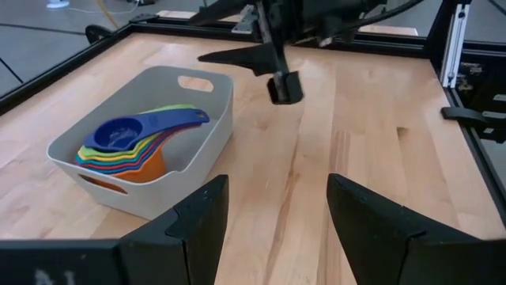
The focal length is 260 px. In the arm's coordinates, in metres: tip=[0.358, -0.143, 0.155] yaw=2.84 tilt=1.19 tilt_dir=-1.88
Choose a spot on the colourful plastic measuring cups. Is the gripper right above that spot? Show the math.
Colourful plastic measuring cups: pixel (130, 146)
Going straight down, the gripper lands: below the picture
Gap right in the picture ≈ -0.135 m
Gap up in the picture ≈ 0.122 m
Picture right, in the arm's axes = (cos(yaw), sin(yaw)) = (cos(2.84), sin(2.84)) = (-0.955, 0.297)
Picture up, in the arm's axes = (-sin(yaw), cos(yaw)) = (-0.297, -0.955)
Move = gap right * picture right + gap up * picture up = -0.135 * (-0.955, 0.297) + 0.122 * (-0.297, -0.955) = (0.093, -0.157) m
Goal = tip + move = (0.358, -0.143) + (0.093, -0.157) = (0.451, -0.300) m
Length of the move = sqrt(0.093^2 + (-0.157)^2) = 0.182 m
Lined up (within 0.02 m)? 0.182 >= 0.02, so no
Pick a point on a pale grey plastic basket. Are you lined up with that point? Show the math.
Pale grey plastic basket: pixel (219, 127)
Going straight down, the gripper lands: below the picture
Gap right in the picture ≈ -0.053 m
Gap up in the picture ≈ 0.179 m
Picture right, in the arm's axes = (cos(yaw), sin(yaw)) = (cos(2.84), sin(2.84)) = (-0.955, 0.297)
Picture up, in the arm's axes = (-sin(yaw), cos(yaw)) = (-0.297, -0.955)
Move = gap right * picture right + gap up * picture up = -0.053 * (-0.955, 0.297) + 0.179 * (-0.297, -0.955) = (-0.003, -0.187) m
Goal = tip + move = (0.358, -0.143) + (-0.003, -0.187) = (0.355, -0.330) m
Length of the move = sqrt((-0.003)^2 + (-0.187)^2) = 0.187 m
Lined up (within 0.02 m)? 0.187 >= 0.02, so no
